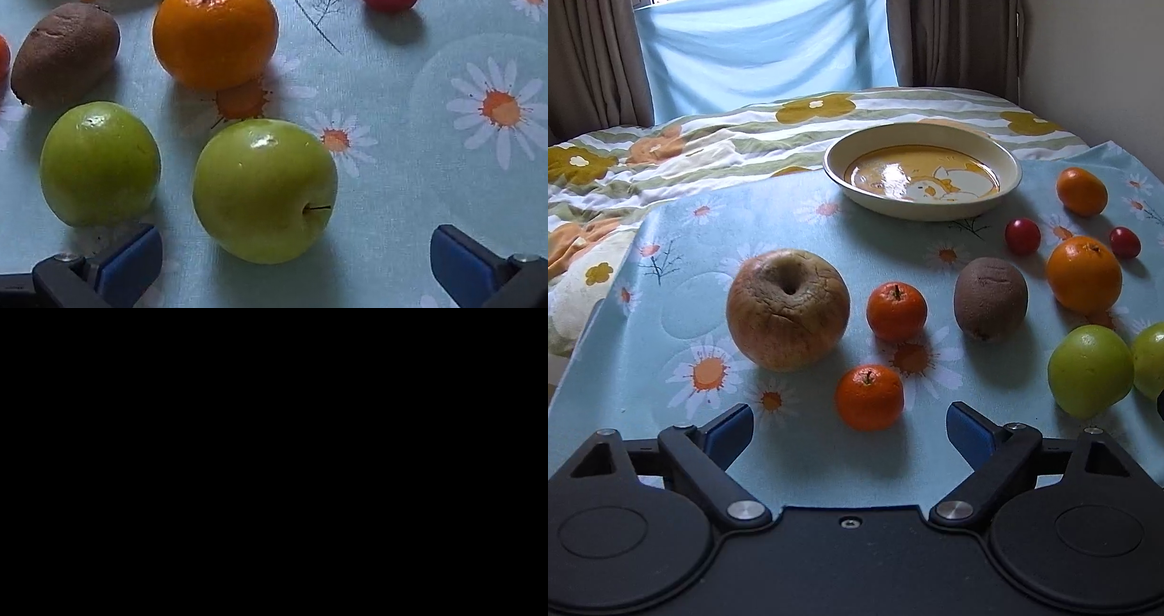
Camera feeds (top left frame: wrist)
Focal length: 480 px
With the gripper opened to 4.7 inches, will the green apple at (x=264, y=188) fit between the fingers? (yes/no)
yes
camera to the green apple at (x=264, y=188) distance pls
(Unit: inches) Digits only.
6.3
